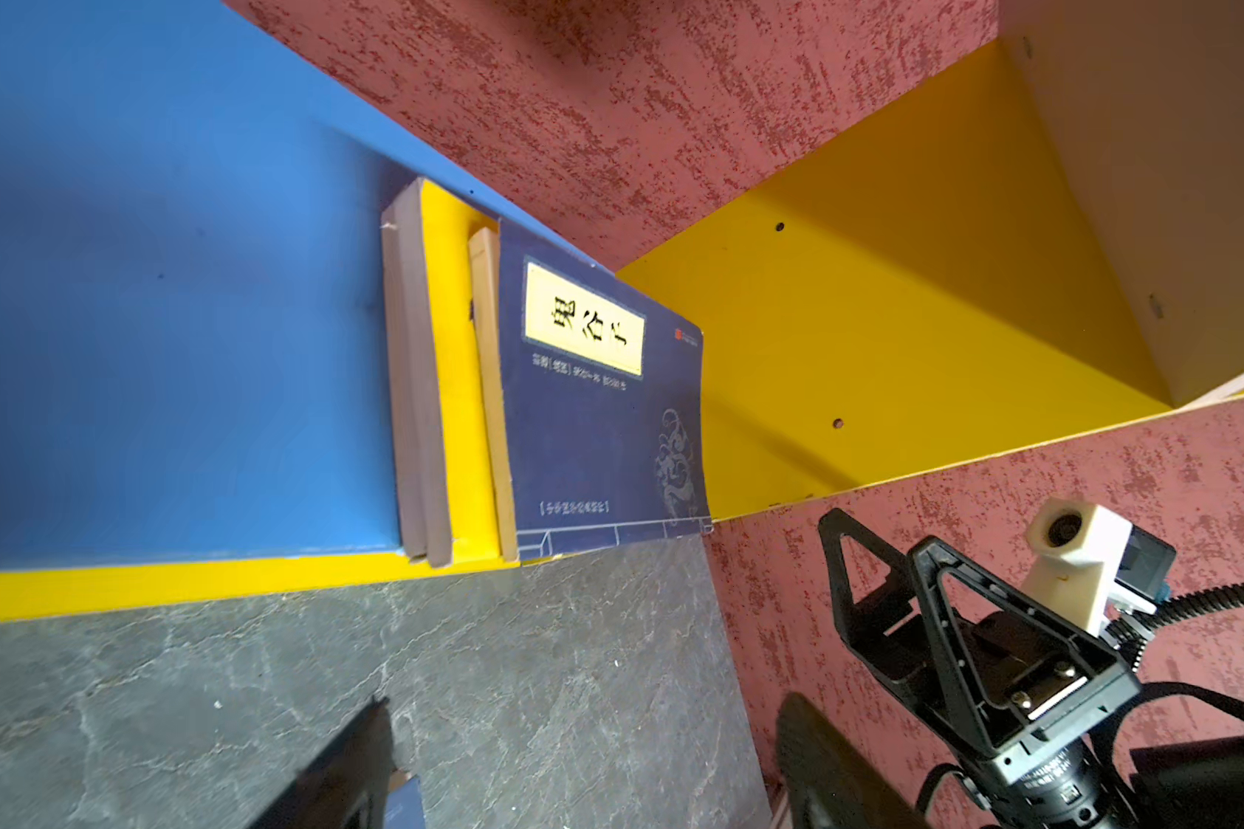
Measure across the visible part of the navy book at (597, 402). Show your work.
Actual span ≈ 12.7 cm
Edge pixels: (581, 259), (613, 545)
Span in the image = √((613 - 581)² + (545 - 259)²) = 288 px
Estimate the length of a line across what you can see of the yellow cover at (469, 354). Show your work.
Actual span ≈ 14.3 cm
Edge pixels: (456, 198), (488, 559)
Span in the image = √((488 - 456)² + (559 - 198)²) = 362 px
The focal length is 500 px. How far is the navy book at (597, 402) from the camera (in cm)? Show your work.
Depth = focal length · actual span / span in the image = 500 · 12.7 / 288 = 22.0 cm
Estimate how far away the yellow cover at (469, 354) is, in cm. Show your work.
Depth = focal length · actual span / span in the image = 500 · 14.3 / 362 = 19.8 cm
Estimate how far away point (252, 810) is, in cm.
24.6
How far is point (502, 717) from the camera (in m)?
0.38
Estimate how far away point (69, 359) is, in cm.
13.0
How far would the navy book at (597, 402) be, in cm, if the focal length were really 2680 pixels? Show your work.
Depth = focal length · actual span / span in the image = 2680 · 12.7 / 288 = 118.2 cm
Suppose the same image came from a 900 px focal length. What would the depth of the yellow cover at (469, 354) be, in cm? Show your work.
Depth = focal length · actual span / span in the image = 900 · 14.3 / 362 = 35.6 cm
